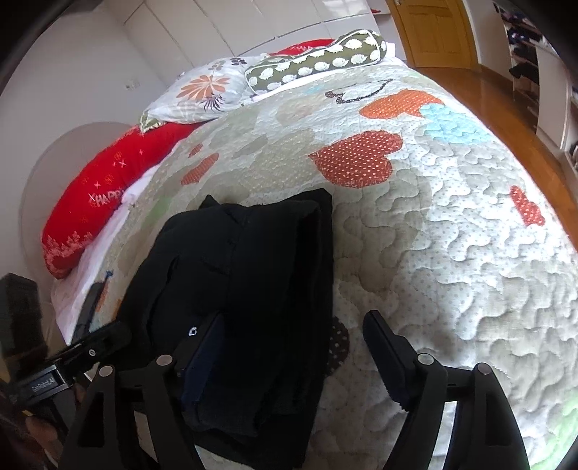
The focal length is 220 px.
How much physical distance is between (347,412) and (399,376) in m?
0.046

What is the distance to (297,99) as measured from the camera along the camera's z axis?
36.2 cm

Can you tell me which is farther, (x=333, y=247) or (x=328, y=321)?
(x=333, y=247)

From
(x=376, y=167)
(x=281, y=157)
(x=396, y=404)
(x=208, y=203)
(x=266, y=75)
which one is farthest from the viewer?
(x=266, y=75)

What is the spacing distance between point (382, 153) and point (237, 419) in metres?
0.228

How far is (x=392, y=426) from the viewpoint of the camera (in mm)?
77

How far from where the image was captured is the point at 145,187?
0.552 m

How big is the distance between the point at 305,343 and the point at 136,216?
1.706ft

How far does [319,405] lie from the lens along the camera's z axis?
9.9cm

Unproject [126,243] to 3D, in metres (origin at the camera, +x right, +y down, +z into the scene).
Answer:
(-0.334, -0.026, 0.368)

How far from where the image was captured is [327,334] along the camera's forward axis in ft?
0.388

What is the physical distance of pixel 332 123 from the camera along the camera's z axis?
24.2 centimetres

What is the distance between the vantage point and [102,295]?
31.2cm

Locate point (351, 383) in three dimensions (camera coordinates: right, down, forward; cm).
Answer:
(3.2, 6.6, 10.0)

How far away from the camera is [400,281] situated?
0.118 m

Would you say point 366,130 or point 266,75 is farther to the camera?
point 266,75

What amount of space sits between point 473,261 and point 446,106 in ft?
0.719
